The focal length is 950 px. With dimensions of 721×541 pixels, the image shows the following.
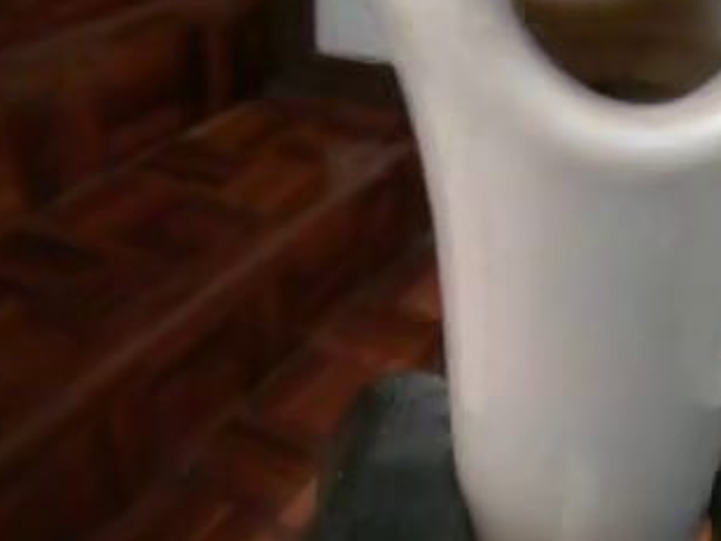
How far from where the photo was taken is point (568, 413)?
6.1 centimetres

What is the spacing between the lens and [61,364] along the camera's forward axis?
85.9 centimetres

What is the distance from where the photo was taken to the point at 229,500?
0.910 m

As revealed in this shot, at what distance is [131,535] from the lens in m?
0.883

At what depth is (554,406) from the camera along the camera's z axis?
6.1cm

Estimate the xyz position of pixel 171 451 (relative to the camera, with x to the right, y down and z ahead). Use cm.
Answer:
(-17.7, 17.3, 93.1)

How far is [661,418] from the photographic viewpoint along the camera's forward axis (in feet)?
0.204

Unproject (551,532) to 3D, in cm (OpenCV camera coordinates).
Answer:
(1.4, 1.9, 6.6)

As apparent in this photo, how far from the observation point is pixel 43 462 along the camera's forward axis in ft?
2.671

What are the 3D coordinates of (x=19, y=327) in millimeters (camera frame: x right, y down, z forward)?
(-298, 53, 895)

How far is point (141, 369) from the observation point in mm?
871

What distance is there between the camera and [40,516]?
0.826 m
